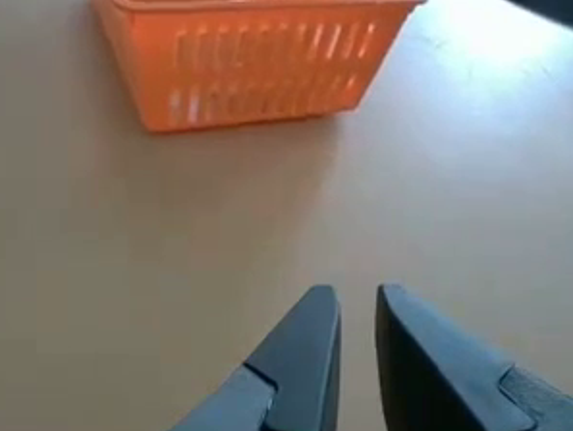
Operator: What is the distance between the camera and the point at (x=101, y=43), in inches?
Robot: 11.2 inches.
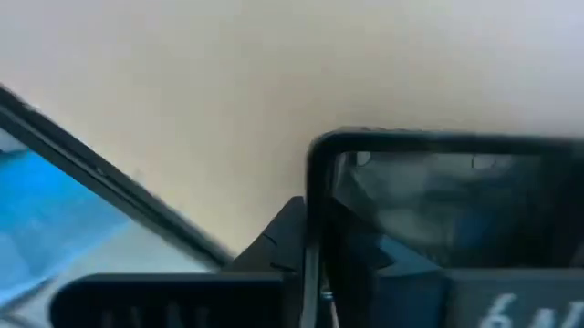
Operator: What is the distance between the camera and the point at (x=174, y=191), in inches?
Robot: 5.5 inches.
